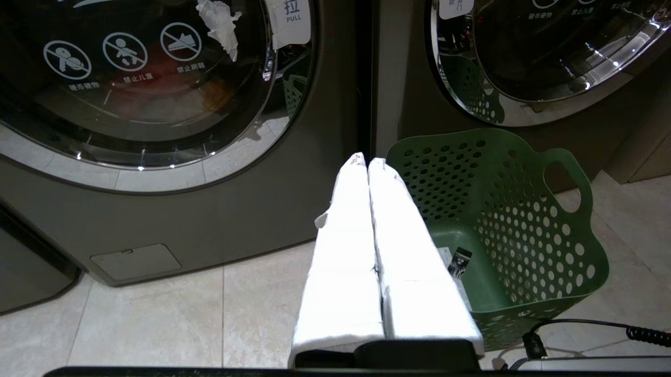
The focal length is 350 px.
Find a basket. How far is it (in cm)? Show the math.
Position in the image: (524, 225)
Edge pixels: (466, 130), (562, 312)
Apparent size = √((562 − 466)² + (312 − 130)²) = 206 px
Actual size ≈ 36.8 cm
Distance = focal length × actual size ÷ apparent size = 350 × 36.8 ÷ 206 = 62.5 cm
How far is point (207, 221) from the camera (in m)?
0.739
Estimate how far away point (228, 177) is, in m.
0.669
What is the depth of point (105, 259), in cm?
76.2
